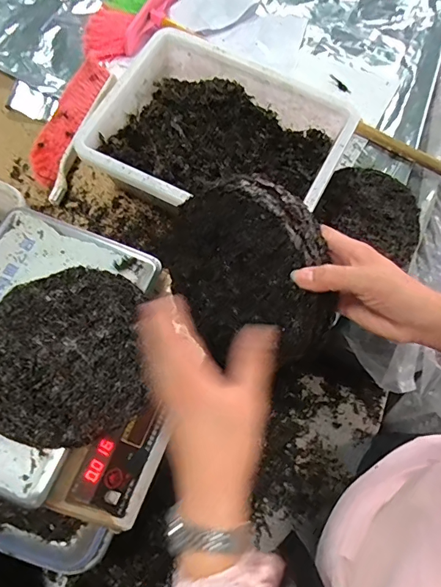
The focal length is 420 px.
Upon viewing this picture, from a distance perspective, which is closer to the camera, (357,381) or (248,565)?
(248,565)

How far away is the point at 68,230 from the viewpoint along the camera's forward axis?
57.2 cm

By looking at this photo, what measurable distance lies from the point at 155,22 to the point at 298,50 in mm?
291

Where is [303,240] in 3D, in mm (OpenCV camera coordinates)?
(74, -47, 374)

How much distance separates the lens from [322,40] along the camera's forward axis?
33.81 inches

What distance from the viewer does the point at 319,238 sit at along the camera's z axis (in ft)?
1.270

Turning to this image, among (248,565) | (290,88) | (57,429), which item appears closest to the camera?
(248,565)

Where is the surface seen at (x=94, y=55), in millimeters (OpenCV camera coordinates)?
(-232, -438, 772)

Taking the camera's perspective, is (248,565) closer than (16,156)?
Yes

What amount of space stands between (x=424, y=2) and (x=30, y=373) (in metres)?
0.953

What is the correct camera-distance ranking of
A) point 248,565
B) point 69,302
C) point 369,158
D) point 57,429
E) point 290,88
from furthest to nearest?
point 369,158 > point 290,88 > point 69,302 > point 57,429 > point 248,565

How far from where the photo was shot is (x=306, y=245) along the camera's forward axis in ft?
1.231

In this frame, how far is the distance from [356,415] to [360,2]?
0.829 meters

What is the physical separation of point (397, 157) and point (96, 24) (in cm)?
60.4

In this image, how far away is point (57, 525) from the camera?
0.549 metres

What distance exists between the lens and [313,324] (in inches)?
15.05

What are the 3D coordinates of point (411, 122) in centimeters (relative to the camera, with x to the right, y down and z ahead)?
(34.5, -30.8, 75.9)

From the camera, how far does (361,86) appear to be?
2.619ft

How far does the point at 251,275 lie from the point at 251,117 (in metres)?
0.397

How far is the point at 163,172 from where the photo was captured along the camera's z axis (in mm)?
628

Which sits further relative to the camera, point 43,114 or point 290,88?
point 43,114

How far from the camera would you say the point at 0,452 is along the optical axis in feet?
1.556

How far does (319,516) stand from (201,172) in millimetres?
600
